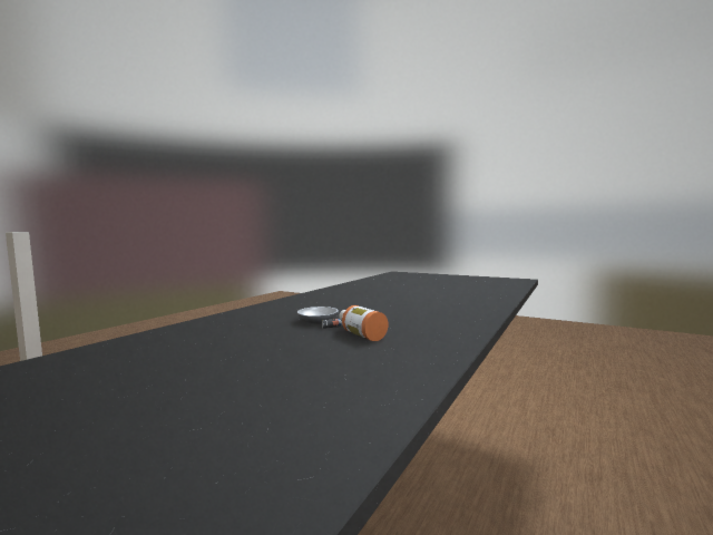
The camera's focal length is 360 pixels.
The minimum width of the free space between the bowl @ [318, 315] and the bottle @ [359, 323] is 4.9 cm.
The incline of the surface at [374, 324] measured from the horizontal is 90°.
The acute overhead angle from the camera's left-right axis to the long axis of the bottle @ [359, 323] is 55°.
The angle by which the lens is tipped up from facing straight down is 84°.
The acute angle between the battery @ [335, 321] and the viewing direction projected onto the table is 72°.
